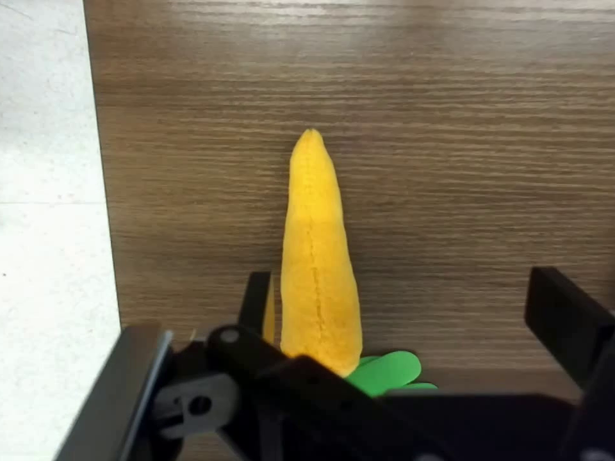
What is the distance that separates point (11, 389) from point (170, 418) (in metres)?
1.299

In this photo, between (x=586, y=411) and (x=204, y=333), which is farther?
(x=204, y=333)

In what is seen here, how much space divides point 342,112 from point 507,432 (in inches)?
6.52

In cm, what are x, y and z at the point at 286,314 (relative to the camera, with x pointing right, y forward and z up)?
(-0.9, 20.0, -3.6)

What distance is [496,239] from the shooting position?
23.1 centimetres

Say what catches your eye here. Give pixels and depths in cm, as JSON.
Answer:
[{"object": "matt carrot toy", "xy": [319, 263], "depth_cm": 19.4}]

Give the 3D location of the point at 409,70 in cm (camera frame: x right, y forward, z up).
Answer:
(4.7, 21.5, 7.3)

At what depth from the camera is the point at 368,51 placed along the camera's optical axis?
214 millimetres

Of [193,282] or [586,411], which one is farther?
[193,282]

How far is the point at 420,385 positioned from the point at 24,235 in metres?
1.036

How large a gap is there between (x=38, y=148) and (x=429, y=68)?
3.227 ft

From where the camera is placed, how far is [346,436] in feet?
0.262

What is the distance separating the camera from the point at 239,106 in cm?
22.6

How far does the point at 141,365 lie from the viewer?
0.334 feet

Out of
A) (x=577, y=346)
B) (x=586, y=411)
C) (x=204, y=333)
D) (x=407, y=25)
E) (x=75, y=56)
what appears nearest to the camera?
(x=586, y=411)

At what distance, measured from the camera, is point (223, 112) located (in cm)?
22.7

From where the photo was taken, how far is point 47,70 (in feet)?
3.081

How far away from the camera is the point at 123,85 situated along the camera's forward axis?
0.228 meters
